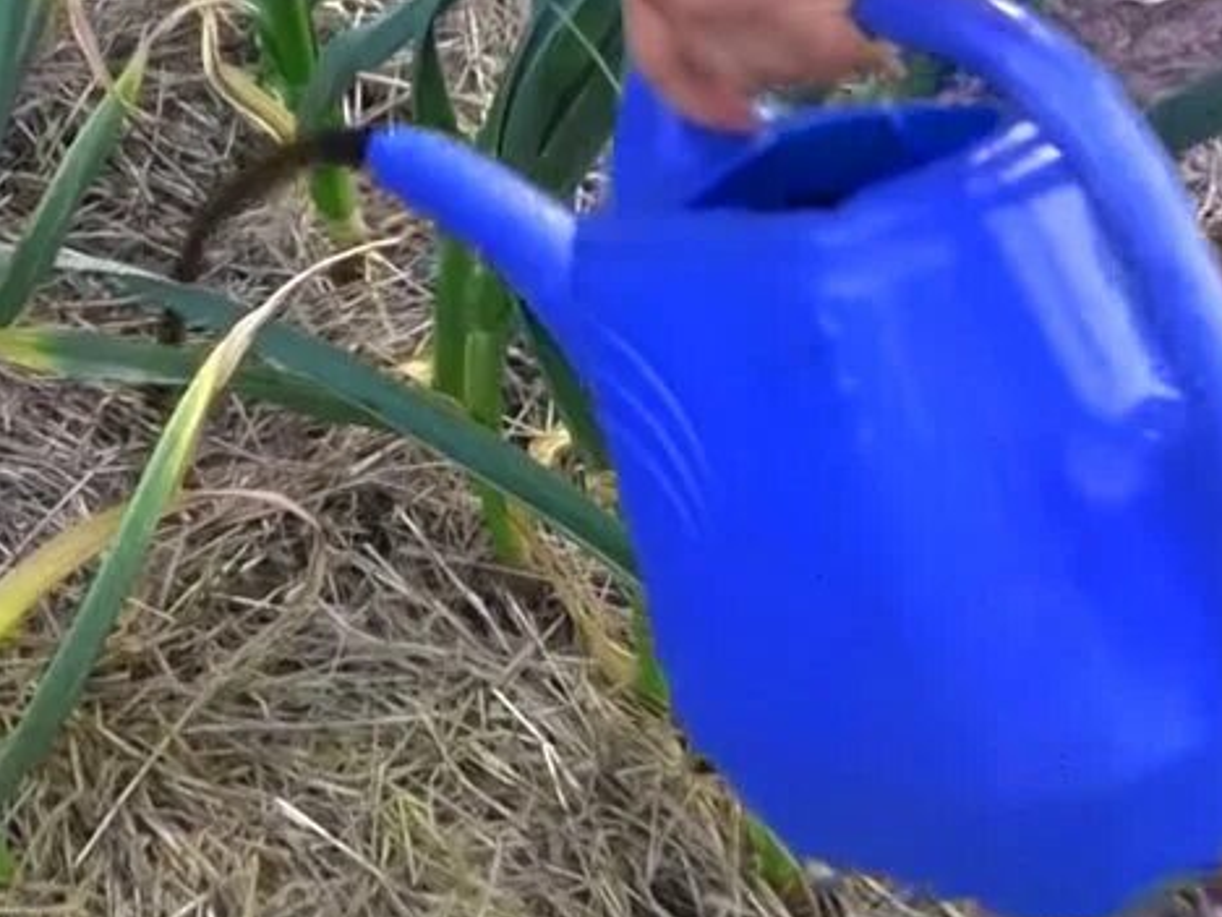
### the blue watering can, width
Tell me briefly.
Roughly 0.211 m.

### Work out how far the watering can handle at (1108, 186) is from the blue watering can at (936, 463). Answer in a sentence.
The distance is about 0.107 m.

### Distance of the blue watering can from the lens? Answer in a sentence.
The depth is 0.944 m.

